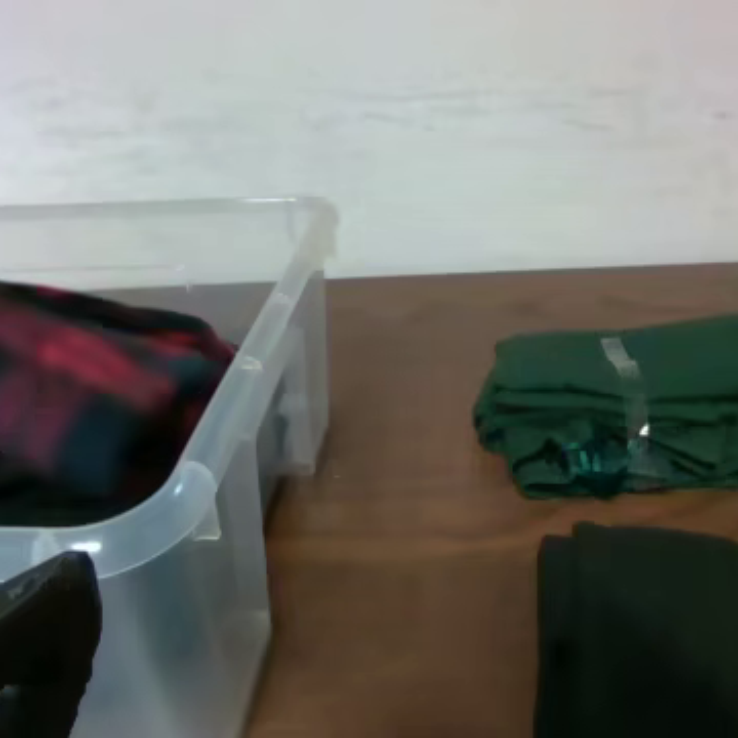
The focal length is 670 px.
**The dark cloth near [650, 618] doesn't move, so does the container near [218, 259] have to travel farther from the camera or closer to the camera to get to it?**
closer

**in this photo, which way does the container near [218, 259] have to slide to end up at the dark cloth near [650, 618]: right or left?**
right

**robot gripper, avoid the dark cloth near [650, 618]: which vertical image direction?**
up

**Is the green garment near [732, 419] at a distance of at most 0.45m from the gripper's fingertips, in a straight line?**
yes

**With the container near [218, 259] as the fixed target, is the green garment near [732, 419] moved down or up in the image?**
up

